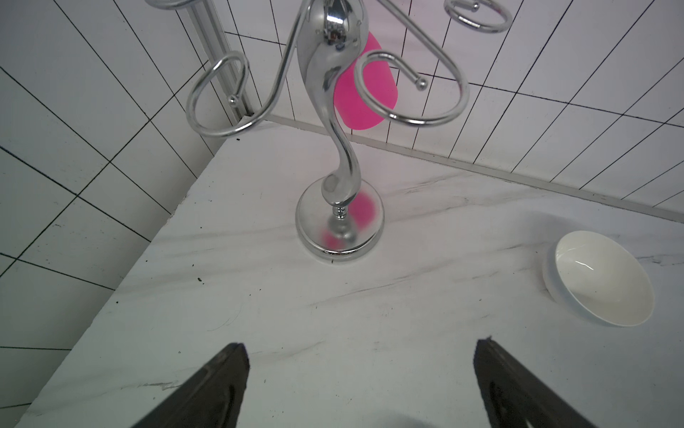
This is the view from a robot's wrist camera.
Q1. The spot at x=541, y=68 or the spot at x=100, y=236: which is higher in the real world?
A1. The spot at x=541, y=68 is higher.

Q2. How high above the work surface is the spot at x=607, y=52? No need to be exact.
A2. Its height is 20 centimetres.

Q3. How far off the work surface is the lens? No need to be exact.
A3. It's 35 centimetres up.

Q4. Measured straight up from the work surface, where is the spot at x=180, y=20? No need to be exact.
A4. Its height is 16 centimetres.

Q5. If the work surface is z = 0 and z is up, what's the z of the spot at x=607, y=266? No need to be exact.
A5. It's 4 centimetres up.

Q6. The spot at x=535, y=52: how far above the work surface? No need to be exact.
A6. It's 18 centimetres up.

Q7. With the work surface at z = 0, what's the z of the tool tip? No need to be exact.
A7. The tips are 24 centimetres up.

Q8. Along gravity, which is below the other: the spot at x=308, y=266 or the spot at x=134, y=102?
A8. It's the spot at x=308, y=266.

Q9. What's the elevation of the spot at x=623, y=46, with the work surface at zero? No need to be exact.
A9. Its height is 21 centimetres.

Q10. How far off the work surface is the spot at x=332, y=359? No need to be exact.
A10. It's 0 centimetres up.

